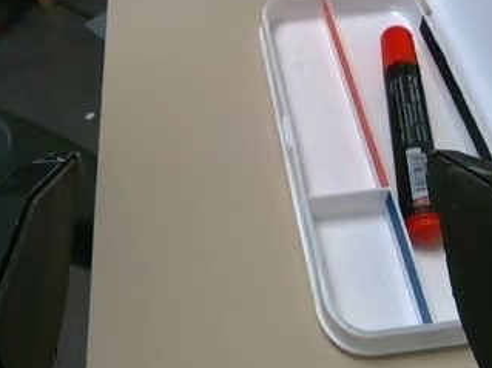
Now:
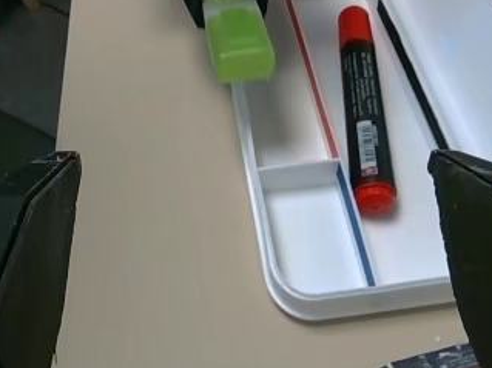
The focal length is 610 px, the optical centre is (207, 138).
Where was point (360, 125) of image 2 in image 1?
[409, 152]
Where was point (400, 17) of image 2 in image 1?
[446, 39]
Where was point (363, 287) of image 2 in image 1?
[419, 323]
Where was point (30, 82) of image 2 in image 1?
[44, 81]
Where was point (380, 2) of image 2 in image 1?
[423, 22]
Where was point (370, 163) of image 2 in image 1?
[422, 193]
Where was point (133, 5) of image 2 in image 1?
[171, 21]
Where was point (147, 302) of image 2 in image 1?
[197, 334]
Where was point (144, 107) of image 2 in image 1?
[186, 128]
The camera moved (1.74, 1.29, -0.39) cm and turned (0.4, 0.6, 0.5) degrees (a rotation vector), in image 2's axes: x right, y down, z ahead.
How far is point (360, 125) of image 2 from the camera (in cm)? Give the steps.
Same point in image 1: (409, 152)
Lens distortion: small
Corrected for the turn = (409, 152) rotated by (-0.4, -0.6, -0.5) degrees = (402, 154)
Shift in x = 402 - 360 = 42 px
Pixels from centre = 402 - 207 = 195 px
Depth = (focal length × move right - pixels from centre × move ahead) / shift = (610 × 1.74 - 195 × (-0.39)) / 42 = (1061.4 - (-76.05)) / 42 = 1137.45 / 42 = 27.1 cm
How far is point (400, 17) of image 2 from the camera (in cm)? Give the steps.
Same point in image 1: (446, 39)
Lens distortion: small
Corrected for the turn = (446, 39) rotated by (-0.4, -0.6, -0.5) degrees = (438, 42)
Shift in x = 438 - 400 = 38 px
Pixels from centre = 438 - 207 = 231 px
Depth = (focal length × move right - pixels from centre × move ahead) / shift = (610 × 1.74 - 231 × (-0.39)) / 38 = (1061.4 - (-90.09)) / 38 = 1151.49 / 38 = 30.3 cm
